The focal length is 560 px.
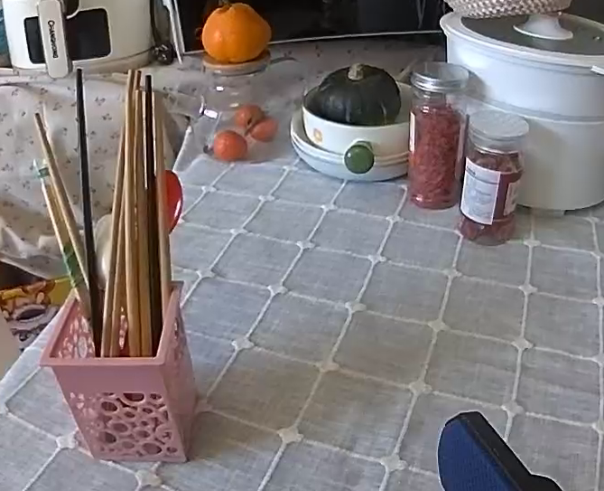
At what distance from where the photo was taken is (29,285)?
31.50 inches

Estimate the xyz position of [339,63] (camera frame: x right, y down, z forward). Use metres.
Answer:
(0.059, -0.261, 0.778)

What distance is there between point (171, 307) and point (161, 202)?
0.067m

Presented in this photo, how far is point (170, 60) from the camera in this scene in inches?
31.62

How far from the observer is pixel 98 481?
33.1 centimetres

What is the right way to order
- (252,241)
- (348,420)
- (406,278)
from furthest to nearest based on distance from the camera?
(252,241)
(406,278)
(348,420)

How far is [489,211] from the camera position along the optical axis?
0.515 metres

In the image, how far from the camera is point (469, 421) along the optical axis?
0.109 metres

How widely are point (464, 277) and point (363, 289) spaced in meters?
0.097

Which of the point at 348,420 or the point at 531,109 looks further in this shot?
the point at 531,109

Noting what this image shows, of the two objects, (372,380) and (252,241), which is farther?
(252,241)

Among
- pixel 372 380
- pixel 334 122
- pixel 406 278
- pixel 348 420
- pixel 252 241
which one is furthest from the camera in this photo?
pixel 334 122

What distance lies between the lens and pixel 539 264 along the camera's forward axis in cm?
50.7

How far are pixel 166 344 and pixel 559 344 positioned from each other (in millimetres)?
316

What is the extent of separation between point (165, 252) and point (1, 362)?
0.691m

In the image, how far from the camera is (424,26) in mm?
746

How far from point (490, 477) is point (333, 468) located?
0.883 ft

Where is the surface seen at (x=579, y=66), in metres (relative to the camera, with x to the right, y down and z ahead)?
(0.263, -0.164, 0.455)

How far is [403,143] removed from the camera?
59.7cm

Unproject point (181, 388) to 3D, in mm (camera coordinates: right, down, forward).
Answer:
(-77, 93, 346)

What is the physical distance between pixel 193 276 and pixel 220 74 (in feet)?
0.888

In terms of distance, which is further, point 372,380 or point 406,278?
point 406,278

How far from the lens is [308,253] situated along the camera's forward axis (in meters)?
0.537
